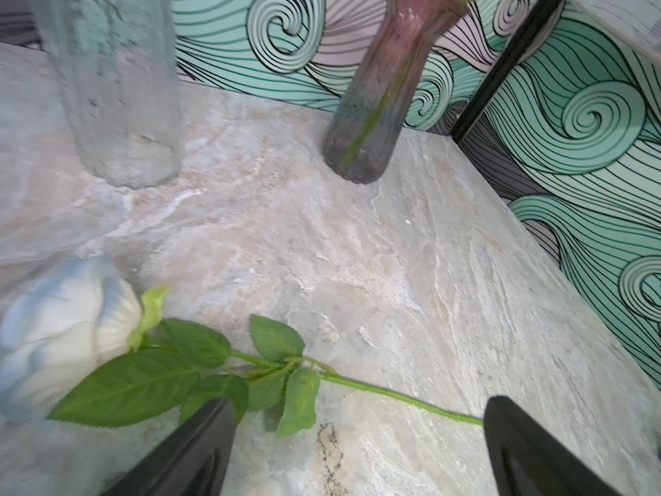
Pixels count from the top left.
Question: Pick the item nearer the photo's right edge: the white rose near x=67, y=326 or the purple vase?
a) the purple vase b) the white rose
Answer: a

Question: Does the white rose near x=67, y=326 miss out on being the less distant of it and the purple vase from the lens?
a) yes b) no
Answer: b

Question: If a tool sweeps the purple vase rightward in the camera image, does the purple vase get closer to the white rose near x=67, y=326?
a) yes b) no
Answer: b

